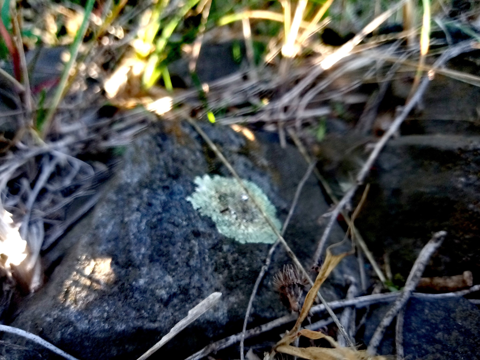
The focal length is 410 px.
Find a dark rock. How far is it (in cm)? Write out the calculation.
Pixel: (208, 63)
Edges: (170, 75), (244, 52)
Apparent size = sqrt((244 - 170)^2 + (75 - 52)^2) = 77 px
Physical size ≈ 5.6 cm
Depth = focal length * physical size / apparent size = 410 * 5.6 / 77 = 29.8 cm
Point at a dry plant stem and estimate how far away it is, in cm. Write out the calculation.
Pixel: (267, 218)
Edges: (186, 116), (348, 337)
Apparent size = sqrt((348 - 186)^2 + (337 - 116)^2) = 274 px
Physical size ≈ 12.7 cm
Depth = focal length * physical size / apparent size = 410 * 12.7 / 274 = 19.0 cm
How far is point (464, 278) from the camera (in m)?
0.18
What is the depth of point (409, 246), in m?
0.20
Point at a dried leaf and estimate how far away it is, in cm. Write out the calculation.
Pixel: (313, 294)
Edges: (282, 344), (342, 252)
Apparent size = sqrt((342 - 282)^2 + (344 - 252)^2) = 110 px
Physical size ≈ 4.1 cm
Depth = focal length * physical size / apparent size = 410 * 4.1 / 110 = 15.3 cm
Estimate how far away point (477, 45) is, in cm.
23.7
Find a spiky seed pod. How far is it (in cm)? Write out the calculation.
Pixel: (290, 286)
Edges: (286, 265), (294, 311)
Apparent size = sqrt((294 - 286)^2 + (311 - 265)^2) = 47 px
Physical size ≈ 1.9 cm
Depth = focal length * physical size / apparent size = 410 * 1.9 / 47 = 16.6 cm
